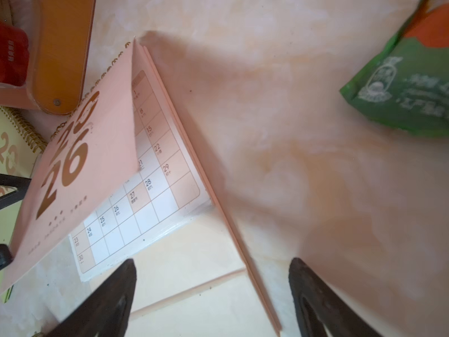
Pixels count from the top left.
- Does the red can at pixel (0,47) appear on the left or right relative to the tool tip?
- Left.
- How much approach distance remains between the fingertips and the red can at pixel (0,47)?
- 18.3 cm.
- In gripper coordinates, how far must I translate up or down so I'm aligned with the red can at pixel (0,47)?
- 10.3 cm up.
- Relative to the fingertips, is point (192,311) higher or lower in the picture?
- Lower.
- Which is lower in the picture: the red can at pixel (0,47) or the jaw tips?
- The jaw tips.
